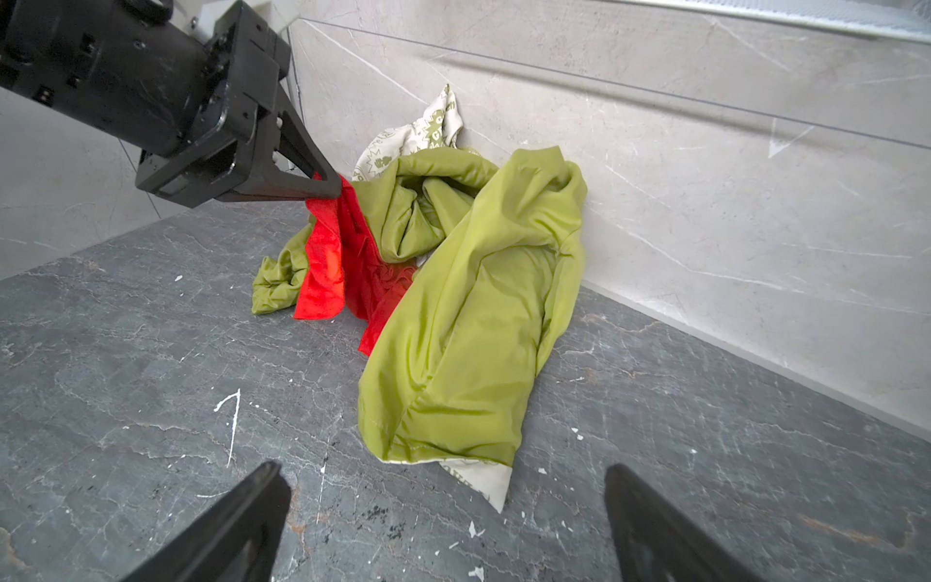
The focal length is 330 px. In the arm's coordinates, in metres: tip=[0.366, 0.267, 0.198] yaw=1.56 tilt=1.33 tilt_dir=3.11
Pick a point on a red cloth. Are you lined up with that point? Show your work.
Red cloth: at (328, 262)
Spot straight below the gripper: below the image
Gap right in the image ≈ -0.084 m
Gap up in the image ≈ 0.166 m
Image right, in the arm's axes = (cos(yaw), sin(yaw)) = (cos(1.56), sin(1.56)) = (0.011, 1.000)
Image up, in the arm's axes = (-sin(yaw), cos(yaw)) = (-1.000, 0.011)
Move = gap right × image right + gap up × image up = -0.084 × (0.011, 1.000) + 0.166 × (-1.000, 0.011) = (-0.167, -0.082) m
New position = tip + move = (0.366, 0.267) + (-0.167, -0.082) = (0.199, 0.185) m
Distance to move = √((-0.167)² + (-0.082)²) = 0.186 m
Lined up (within 0.02 m)? 0.186 ≥ 0.02, so no
